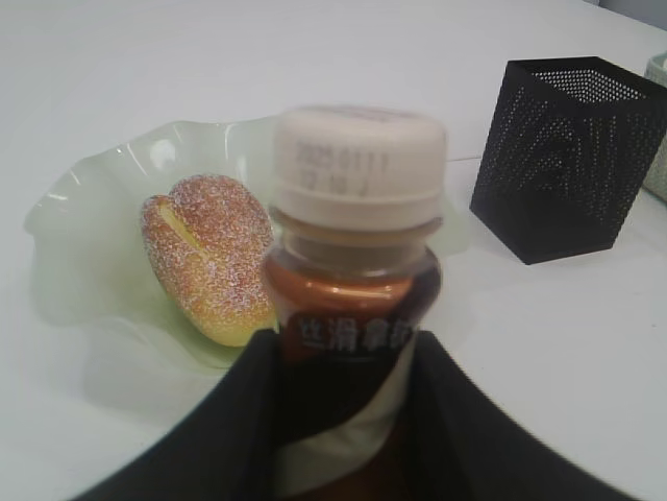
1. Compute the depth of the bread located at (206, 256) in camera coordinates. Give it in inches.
~9.3 in
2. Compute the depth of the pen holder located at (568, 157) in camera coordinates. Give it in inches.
~11.3 in
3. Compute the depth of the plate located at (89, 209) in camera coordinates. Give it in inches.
~10.8 in
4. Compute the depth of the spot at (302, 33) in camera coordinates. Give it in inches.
~28.5 in
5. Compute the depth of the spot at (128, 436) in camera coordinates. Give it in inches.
~8.6 in
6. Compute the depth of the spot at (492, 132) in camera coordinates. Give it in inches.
~13.4 in
